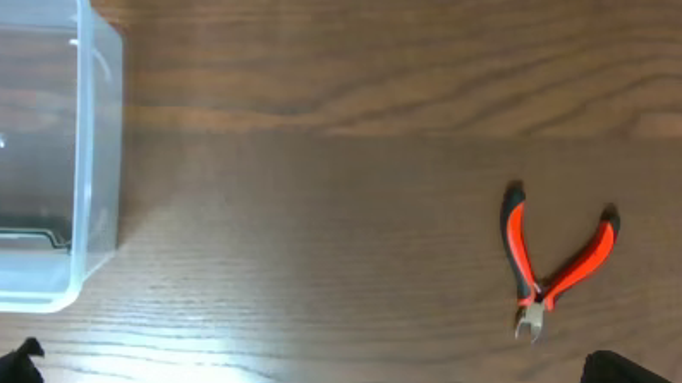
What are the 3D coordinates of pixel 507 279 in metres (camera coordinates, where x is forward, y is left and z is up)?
(0.414, -0.121, -0.064)

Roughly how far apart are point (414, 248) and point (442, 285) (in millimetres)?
35

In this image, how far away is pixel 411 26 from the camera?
39.8cm

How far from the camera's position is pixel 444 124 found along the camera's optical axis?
404 millimetres

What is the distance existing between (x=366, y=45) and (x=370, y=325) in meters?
0.201

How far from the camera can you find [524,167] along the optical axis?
0.410 meters

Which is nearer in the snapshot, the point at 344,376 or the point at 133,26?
the point at 133,26

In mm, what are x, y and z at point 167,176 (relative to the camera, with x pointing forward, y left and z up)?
(392, 125, 11)

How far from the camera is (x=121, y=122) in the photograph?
0.386m

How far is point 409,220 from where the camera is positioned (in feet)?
1.334

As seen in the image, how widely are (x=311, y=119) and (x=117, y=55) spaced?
0.460 ft

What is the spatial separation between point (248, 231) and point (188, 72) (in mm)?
120

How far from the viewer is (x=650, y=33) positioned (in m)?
0.411

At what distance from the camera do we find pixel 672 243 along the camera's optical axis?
16.58 inches

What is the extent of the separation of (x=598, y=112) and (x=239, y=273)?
28.3 cm

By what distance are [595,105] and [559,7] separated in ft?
0.244

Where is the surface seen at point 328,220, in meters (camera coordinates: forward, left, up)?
(0.402, 0.009, -0.021)

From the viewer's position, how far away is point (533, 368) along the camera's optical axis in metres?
0.419

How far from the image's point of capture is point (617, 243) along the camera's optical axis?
418 millimetres
